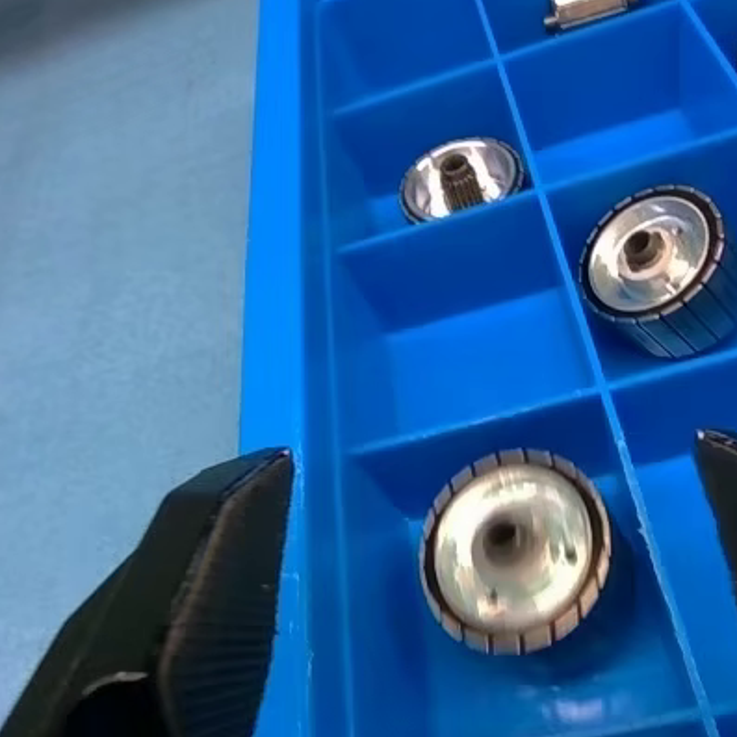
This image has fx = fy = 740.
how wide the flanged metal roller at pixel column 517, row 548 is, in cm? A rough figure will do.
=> Something like 4 centimeters.
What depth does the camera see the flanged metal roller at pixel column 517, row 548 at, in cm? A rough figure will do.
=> The flanged metal roller at pixel column 517, row 548 sits about 14 centimeters away.
